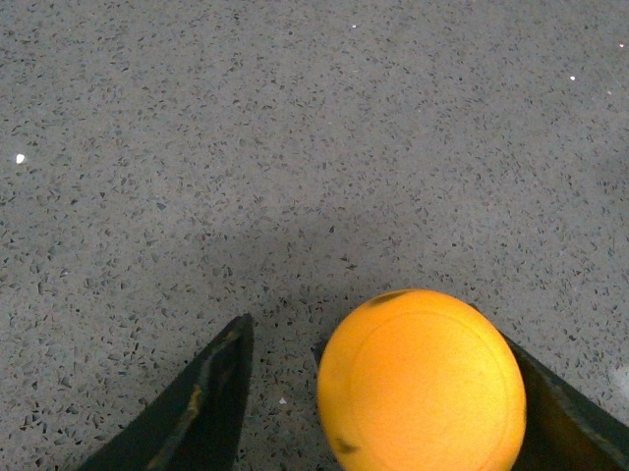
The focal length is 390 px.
Which is closer to the camera if you compare pixel <258, 243> and pixel <106, 361>? Return JSON.
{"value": "pixel <106, 361>"}

From this vantage point, how far off is pixel <229, 43>? (in inches) Return JSON.
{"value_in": 7.9}

Assess if pixel <511, 249> is at a larger distance from the camera than pixel <417, 361>. Return JSON.
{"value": true}

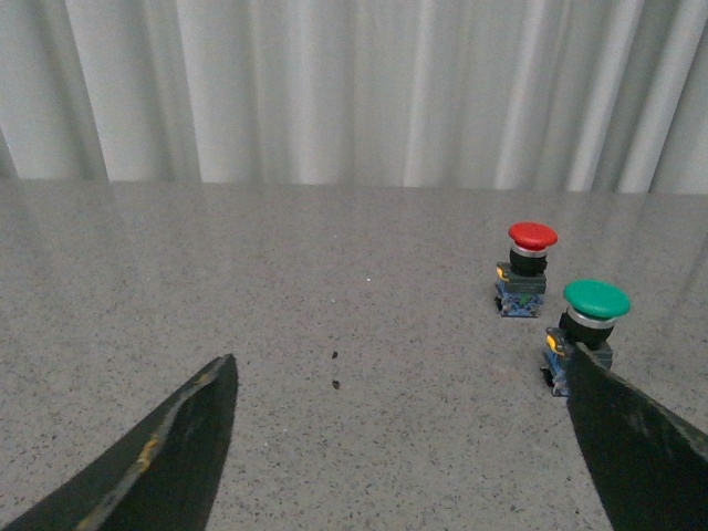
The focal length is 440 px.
Which is closer to the camera if you compare pixel <260, 84> and pixel <631, 495>? Return JSON.
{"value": "pixel <631, 495>"}

From this vantage point, how far off is pixel <274, 311>? (in inches) Return JSON.
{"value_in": 15.3}

Assess if pixel <329, 346> is at a larger distance from the camera than pixel <74, 204>. Return JSON.
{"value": false}

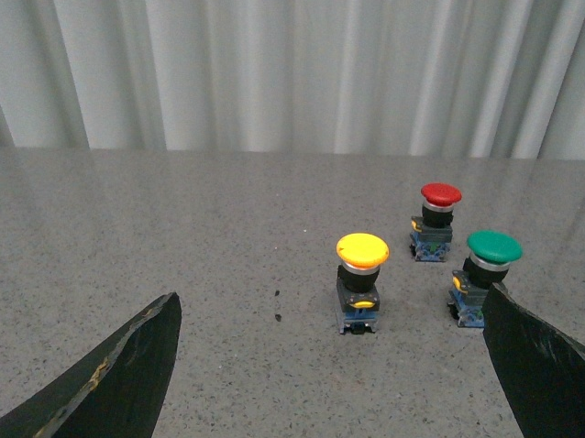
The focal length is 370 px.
Which is closer to the camera if you compare pixel <203, 240> and pixel <568, 50>? Return JSON.
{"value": "pixel <203, 240>"}

From this vantage point, how far off is pixel <546, 82>? (in inches) Return JSON.
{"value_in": 24.6}

Assess if pixel <438, 280> is at a larger distance from the camera than pixel <80, 160>. Return JSON.
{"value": false}

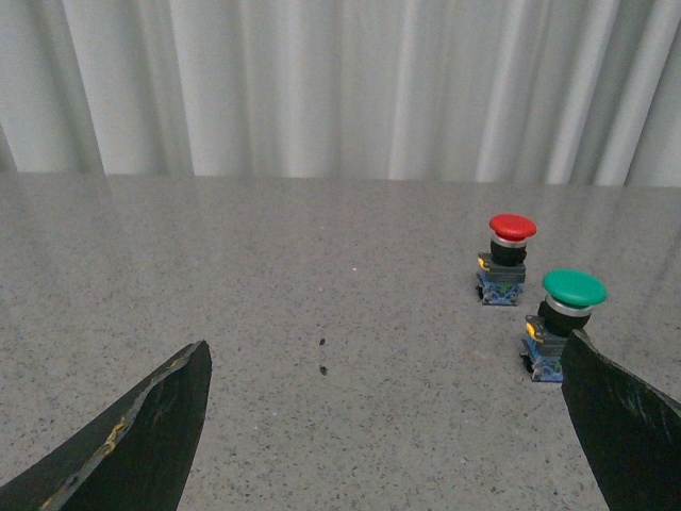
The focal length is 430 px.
Which is closer to the camera if you compare pixel <369, 472> and pixel <204, 399>? Return JSON.
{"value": "pixel <204, 399>"}

From this vantage point, how far off is pixel <187, 433>? (in inches) Return JSON.
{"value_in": 3.4}

Assess if pixel <67, 450> is at a larger distance from the camera than pixel <350, 284>. Return JSON.
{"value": false}

